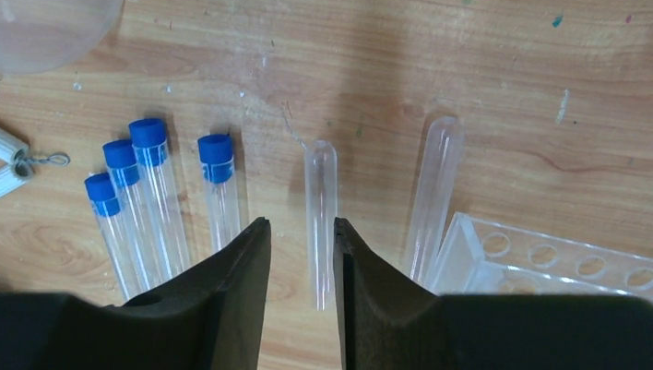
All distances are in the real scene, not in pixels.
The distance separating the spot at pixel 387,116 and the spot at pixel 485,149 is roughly 3.8 cm.
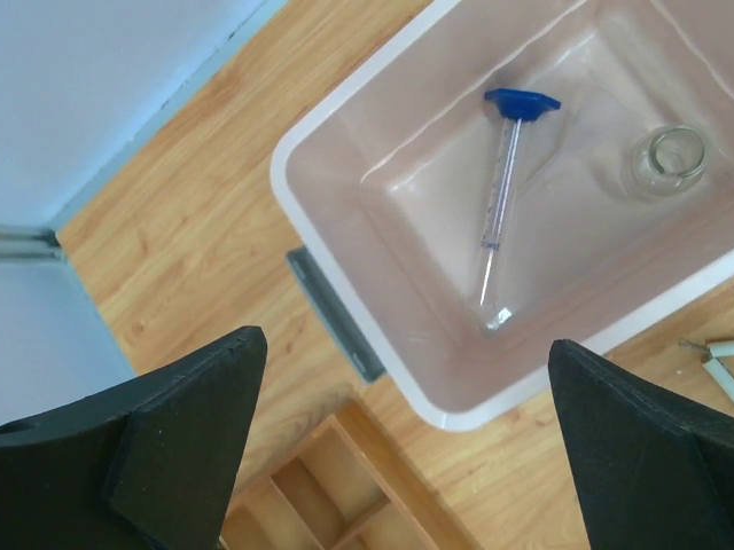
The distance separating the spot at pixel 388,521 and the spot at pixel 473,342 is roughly 19.3 cm.
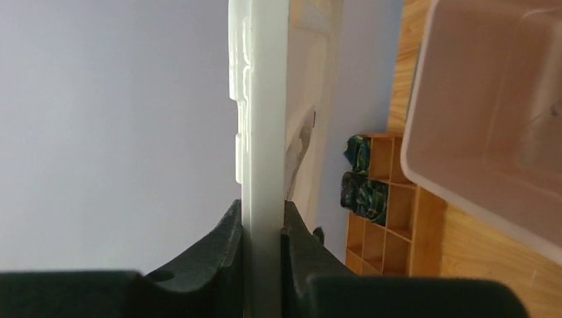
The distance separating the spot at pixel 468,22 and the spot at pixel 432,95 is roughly 8.6 cm.
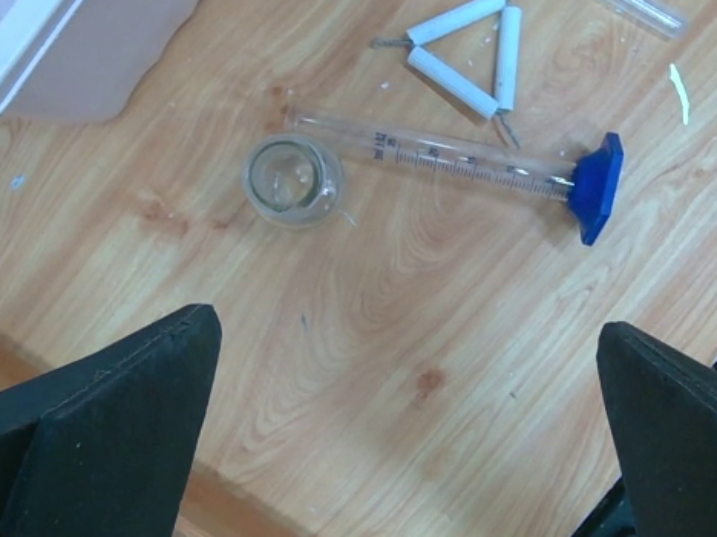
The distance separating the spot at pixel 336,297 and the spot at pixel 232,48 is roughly 14.5 cm.
